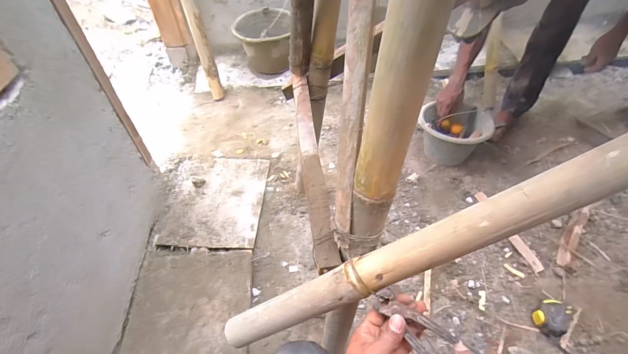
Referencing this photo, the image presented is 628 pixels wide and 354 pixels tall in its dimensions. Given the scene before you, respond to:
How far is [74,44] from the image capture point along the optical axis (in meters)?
0.752

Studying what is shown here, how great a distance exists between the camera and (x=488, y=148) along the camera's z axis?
127.6 centimetres

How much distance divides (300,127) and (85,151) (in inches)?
19.87

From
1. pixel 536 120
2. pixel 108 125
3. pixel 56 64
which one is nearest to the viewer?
pixel 56 64

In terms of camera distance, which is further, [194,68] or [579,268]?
[194,68]

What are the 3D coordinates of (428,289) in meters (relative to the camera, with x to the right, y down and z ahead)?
(0.324, 0.316, 0.926)

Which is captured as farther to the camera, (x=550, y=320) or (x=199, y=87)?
(x=199, y=87)

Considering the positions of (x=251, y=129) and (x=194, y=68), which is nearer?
(x=251, y=129)

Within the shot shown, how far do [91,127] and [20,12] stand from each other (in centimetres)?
25.6

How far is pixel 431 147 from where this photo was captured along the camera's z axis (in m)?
1.226

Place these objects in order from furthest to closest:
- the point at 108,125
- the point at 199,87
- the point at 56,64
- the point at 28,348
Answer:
the point at 199,87
the point at 108,125
the point at 56,64
the point at 28,348

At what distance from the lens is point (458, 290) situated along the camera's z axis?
0.927m

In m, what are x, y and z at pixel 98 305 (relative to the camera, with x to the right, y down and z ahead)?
(-0.487, 0.290, 0.740)

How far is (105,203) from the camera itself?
0.817m

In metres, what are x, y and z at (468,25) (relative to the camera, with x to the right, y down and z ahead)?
(0.409, -0.400, 0.869)

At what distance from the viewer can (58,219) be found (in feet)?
2.137

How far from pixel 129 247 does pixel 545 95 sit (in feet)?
5.639

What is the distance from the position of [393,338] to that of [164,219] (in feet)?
2.854

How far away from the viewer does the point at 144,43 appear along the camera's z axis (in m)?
1.959

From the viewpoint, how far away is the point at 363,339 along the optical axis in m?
0.443

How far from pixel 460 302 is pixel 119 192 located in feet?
3.202

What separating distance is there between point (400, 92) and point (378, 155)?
8.2cm

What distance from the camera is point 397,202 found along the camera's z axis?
111.7cm
